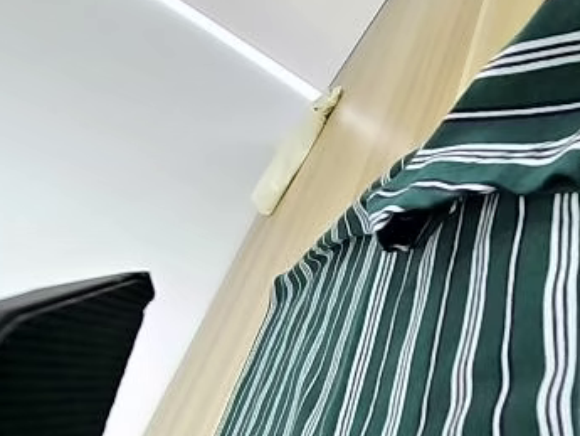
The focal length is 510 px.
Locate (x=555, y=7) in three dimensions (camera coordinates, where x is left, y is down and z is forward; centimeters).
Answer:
(-8.2, -6.6, 14.8)

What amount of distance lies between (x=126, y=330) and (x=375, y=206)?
16.1 centimetres

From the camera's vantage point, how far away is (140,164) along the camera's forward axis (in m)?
0.833

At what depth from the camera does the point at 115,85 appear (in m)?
0.864

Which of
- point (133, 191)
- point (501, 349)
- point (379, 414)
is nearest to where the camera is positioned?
point (501, 349)

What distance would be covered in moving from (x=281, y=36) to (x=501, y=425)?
910 mm

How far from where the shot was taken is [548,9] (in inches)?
5.91

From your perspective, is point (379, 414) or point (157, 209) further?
point (157, 209)

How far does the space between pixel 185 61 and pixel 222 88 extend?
7.3cm

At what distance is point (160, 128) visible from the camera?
0.864m

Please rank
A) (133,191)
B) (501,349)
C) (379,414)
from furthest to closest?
(133,191) → (379,414) → (501,349)

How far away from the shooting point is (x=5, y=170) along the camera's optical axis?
2.497 feet

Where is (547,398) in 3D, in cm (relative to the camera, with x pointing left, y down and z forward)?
(-6.2, 4.4, 11.4)

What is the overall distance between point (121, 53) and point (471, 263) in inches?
32.73

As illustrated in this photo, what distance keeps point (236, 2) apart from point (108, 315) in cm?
93.1

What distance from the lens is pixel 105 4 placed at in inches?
35.96

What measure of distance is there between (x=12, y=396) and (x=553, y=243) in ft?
0.439

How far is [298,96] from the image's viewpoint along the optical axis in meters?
0.996

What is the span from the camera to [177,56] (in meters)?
0.926

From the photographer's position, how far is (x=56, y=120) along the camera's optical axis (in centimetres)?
81.2

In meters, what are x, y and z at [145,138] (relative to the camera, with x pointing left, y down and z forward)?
(0.217, -0.122, 0.849)
